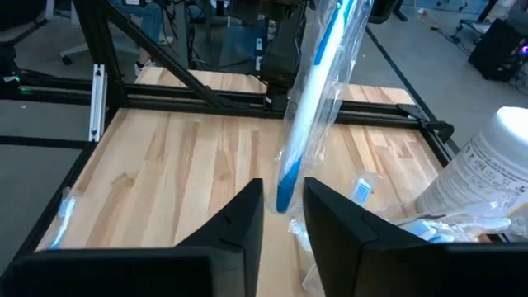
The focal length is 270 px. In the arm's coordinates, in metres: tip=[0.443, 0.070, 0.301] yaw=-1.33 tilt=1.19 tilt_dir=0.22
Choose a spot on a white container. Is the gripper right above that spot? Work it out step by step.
White container: at (484, 176)
Going straight down, the gripper lands: below the picture
Gap right in the picture ≈ 0.306 m
Gap up in the picture ≈ 0.175 m
Picture right, in the arm's axes = (cos(yaw), sin(yaw)) = (cos(-1.33), sin(-1.33)) = (0.238, -0.971)
Picture up, in the arm's axes = (-sin(yaw), cos(yaw)) = (0.971, 0.238)
Move = gap right * picture right + gap up * picture up = 0.306 * (0.238, -0.971) + 0.175 * (0.971, 0.238) = (0.243, -0.255) m
Target = tip + move = (0.443, 0.070) + (0.243, -0.255) = (0.686, -0.185) m
Distance to move = sqrt(0.243^2 + (-0.255)^2) = 0.352 m
Lined up (within 0.02 m)? 0.352 >= 0.02, so no
